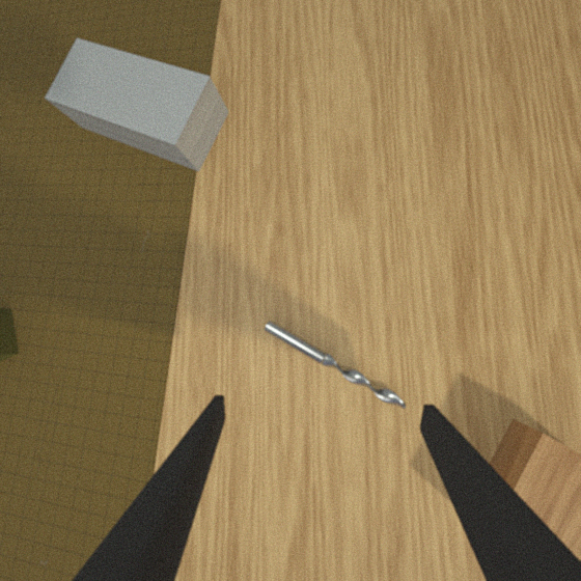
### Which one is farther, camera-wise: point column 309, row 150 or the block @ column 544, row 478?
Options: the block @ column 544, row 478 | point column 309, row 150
point column 309, row 150

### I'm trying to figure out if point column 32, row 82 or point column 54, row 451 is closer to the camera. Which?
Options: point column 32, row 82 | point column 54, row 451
point column 54, row 451

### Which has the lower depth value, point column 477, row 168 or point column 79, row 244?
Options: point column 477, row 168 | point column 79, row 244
point column 477, row 168

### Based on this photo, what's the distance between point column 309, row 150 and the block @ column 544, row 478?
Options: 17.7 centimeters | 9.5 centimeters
17.7 centimeters

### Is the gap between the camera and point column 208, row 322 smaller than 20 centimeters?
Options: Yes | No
Yes

